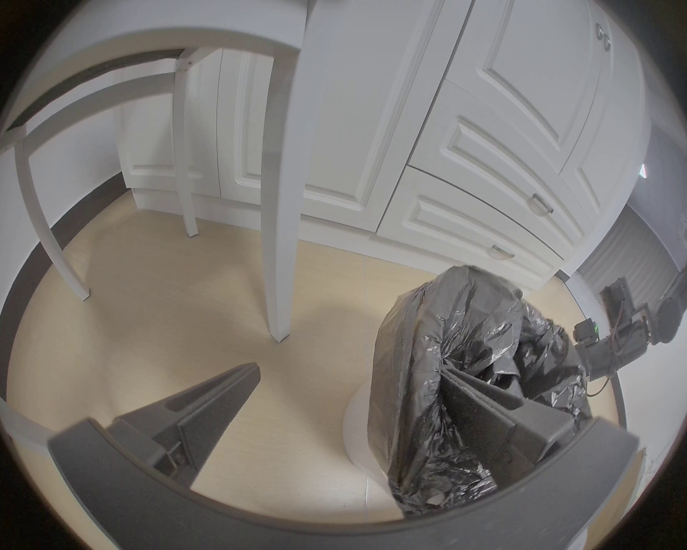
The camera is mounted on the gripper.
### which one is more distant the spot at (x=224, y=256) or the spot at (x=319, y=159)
the spot at (x=224, y=256)

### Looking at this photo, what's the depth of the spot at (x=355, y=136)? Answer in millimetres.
299 millimeters

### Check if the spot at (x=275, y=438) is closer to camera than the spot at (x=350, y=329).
yes

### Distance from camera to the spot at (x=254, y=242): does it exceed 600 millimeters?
no

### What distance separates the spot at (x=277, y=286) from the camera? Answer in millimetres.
196 millimeters

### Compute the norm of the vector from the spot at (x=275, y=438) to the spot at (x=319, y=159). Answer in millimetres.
484 millimeters

